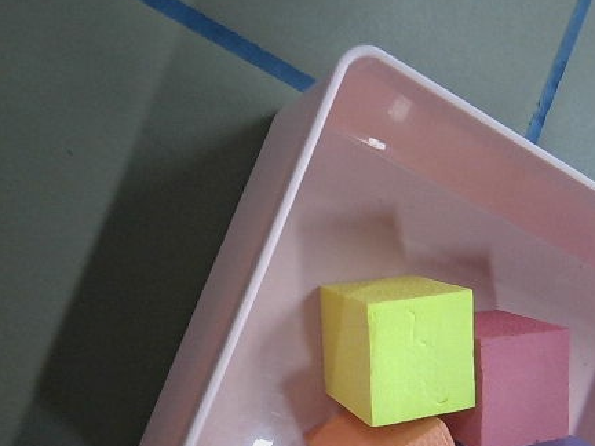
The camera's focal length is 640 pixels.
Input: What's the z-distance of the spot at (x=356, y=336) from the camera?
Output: 32.2 centimetres
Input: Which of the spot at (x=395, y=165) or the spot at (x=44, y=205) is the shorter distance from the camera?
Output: The spot at (x=44, y=205)
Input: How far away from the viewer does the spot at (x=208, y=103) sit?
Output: 33.7 centimetres
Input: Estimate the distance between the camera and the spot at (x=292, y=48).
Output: 35.2 centimetres
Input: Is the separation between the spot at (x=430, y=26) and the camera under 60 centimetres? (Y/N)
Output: Y
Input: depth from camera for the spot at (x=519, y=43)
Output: 40.5 centimetres
